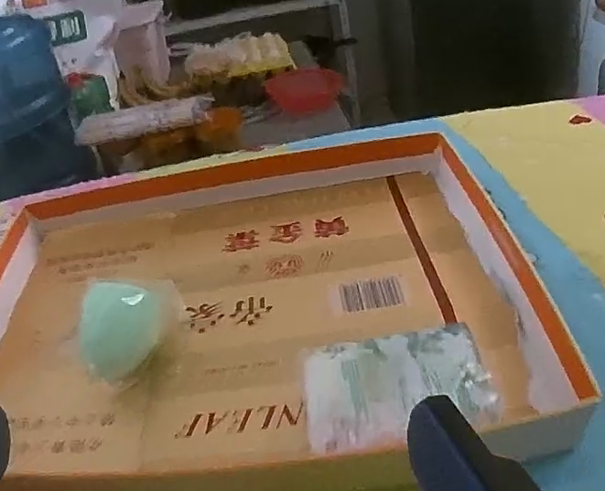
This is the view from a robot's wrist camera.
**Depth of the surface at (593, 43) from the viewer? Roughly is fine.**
Roughly 184 centimetres.

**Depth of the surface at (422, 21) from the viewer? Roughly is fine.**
Roughly 179 centimetres.

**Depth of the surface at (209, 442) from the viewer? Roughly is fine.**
Roughly 23 centimetres.

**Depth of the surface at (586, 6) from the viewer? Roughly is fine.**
Roughly 180 centimetres.

